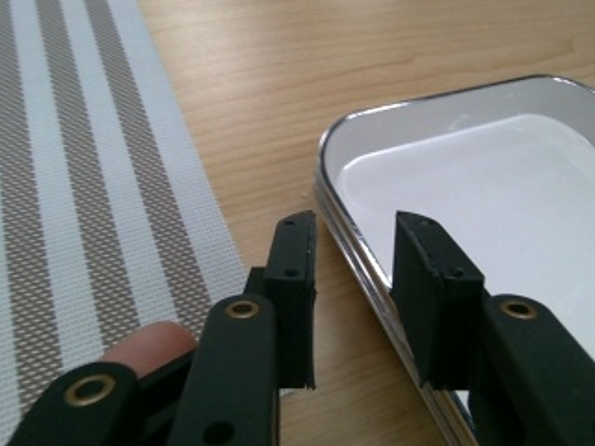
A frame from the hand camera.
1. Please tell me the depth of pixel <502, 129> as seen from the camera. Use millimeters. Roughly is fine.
Approximately 192 millimetres.
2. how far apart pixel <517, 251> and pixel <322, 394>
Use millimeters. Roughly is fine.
They're about 99 millimetres apart.
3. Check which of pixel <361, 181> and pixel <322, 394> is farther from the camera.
I'd go with pixel <361, 181>.
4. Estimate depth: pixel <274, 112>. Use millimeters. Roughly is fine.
Roughly 190 millimetres.
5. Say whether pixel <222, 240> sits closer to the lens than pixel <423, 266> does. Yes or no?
No
